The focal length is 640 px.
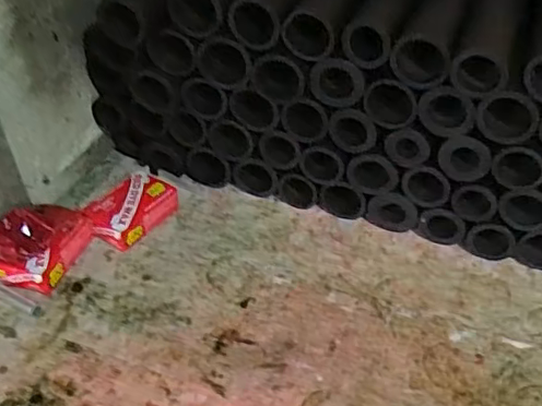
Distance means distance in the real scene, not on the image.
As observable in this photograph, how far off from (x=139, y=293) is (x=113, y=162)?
233mm

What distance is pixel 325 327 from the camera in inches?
24.10

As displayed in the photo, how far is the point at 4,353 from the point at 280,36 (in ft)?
1.27

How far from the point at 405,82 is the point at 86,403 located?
1.326ft

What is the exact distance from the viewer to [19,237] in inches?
24.93

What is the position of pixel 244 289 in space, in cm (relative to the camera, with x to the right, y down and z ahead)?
(-2.7, 8.8, 64.9)

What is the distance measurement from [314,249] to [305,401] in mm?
189

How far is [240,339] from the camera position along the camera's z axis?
59.8 centimetres

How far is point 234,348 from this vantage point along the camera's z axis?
0.59 metres

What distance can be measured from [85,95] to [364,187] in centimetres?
33.8

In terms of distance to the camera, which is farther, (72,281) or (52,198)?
(52,198)

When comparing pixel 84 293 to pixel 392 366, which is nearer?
pixel 392 366

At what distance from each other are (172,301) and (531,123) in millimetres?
381

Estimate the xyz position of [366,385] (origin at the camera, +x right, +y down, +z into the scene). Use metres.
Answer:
(0.085, 0.162, 0.561)

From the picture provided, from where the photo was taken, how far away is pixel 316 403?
0.55m

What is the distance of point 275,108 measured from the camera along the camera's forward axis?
2.200 feet

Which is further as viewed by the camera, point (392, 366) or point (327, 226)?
point (327, 226)

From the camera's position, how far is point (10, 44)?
2.019 ft

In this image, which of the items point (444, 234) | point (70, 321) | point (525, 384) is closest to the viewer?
point (525, 384)

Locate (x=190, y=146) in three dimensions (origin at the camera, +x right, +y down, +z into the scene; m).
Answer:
(-0.093, -0.066, 0.750)

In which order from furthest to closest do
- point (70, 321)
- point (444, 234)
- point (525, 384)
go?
1. point (444, 234)
2. point (70, 321)
3. point (525, 384)

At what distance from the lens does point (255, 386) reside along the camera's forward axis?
22.13 inches

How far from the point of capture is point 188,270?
0.67 m
